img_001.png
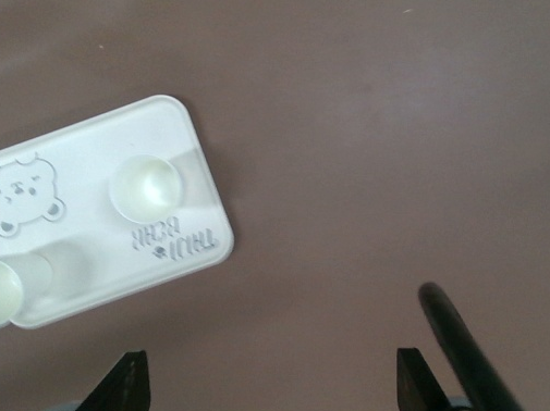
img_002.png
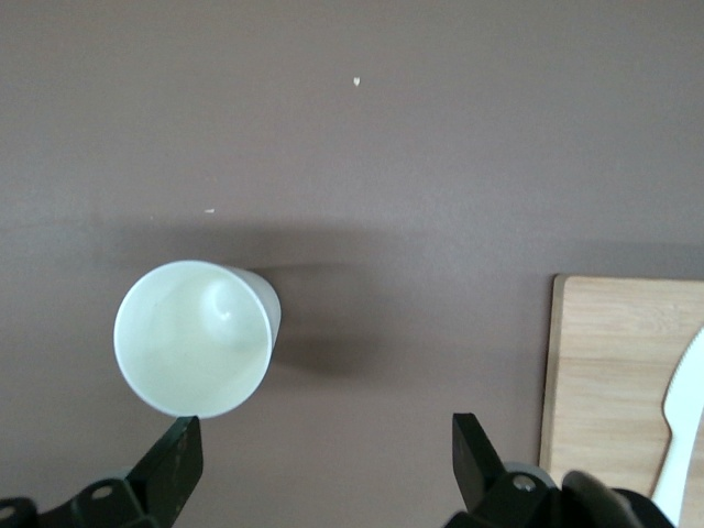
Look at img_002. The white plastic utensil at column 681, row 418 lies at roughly 26.3 cm from the camera.
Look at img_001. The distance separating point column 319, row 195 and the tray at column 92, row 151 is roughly 29.1 cm.
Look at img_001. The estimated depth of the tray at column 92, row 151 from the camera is 53.9 cm.
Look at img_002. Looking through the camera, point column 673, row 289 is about 26.1 cm away.
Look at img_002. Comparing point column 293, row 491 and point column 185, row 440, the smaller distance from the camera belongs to point column 185, row 440.
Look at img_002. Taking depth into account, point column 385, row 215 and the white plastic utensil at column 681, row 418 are 22.4 cm apart.
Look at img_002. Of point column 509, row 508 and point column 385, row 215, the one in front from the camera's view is point column 509, row 508.
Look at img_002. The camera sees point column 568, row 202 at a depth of 27.4 cm.
